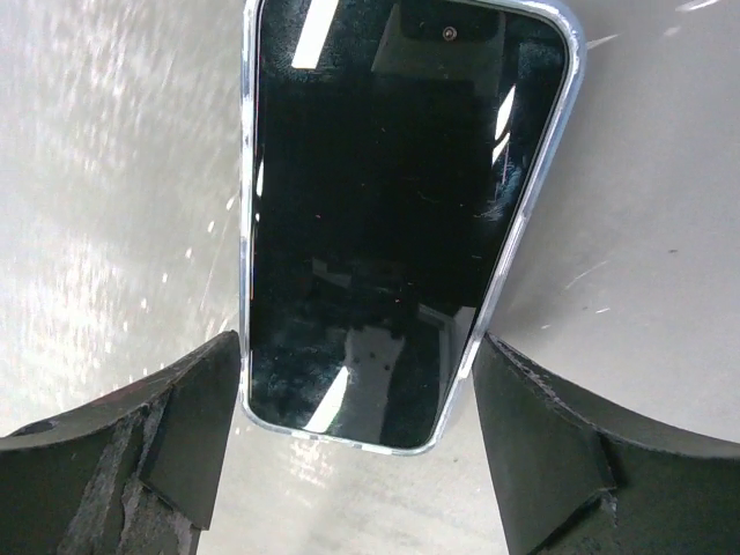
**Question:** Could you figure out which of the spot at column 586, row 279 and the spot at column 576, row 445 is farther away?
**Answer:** spot at column 586, row 279

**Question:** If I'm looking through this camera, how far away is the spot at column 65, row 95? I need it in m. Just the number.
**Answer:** 0.123

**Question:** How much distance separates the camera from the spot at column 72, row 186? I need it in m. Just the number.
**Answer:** 0.138

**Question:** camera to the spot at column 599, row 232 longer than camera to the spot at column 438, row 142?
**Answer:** yes

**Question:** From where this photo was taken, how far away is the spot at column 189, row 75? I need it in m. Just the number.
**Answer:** 0.117

